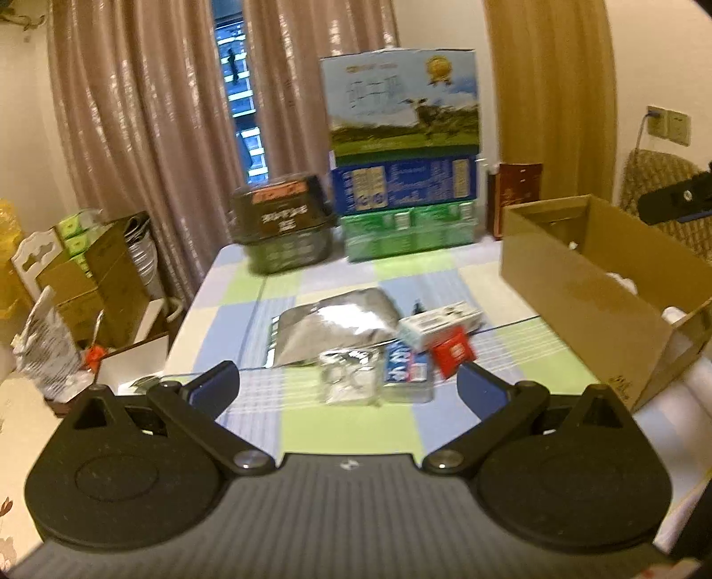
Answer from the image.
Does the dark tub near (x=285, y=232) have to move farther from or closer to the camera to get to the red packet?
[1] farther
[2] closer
2
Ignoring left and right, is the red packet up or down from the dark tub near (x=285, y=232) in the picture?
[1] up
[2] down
2
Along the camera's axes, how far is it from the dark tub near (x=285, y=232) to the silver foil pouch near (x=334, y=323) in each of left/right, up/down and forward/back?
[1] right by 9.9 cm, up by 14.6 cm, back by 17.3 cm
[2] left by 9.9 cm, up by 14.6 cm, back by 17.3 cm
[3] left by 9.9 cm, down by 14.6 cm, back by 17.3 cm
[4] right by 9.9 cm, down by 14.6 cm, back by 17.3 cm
4
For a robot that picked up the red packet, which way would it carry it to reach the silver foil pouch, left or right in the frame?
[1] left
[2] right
1
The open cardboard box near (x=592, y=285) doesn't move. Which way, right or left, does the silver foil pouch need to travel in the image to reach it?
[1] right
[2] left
1
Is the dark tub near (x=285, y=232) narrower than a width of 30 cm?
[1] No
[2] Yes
2
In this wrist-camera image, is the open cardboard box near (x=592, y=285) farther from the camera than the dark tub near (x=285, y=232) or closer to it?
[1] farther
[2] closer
2
